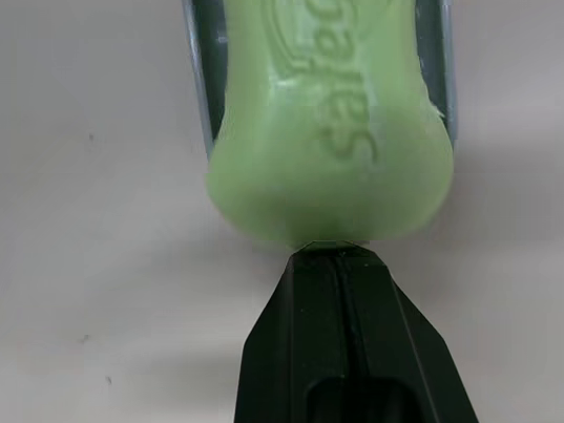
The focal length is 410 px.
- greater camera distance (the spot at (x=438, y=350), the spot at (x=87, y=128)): The spot at (x=87, y=128).
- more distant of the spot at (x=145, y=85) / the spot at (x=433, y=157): The spot at (x=145, y=85).
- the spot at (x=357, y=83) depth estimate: 7 cm.
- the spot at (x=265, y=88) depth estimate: 7 cm.
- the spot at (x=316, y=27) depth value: 7 cm.
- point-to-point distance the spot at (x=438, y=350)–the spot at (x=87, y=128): 9 cm.
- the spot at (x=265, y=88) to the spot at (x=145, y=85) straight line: 4 cm.
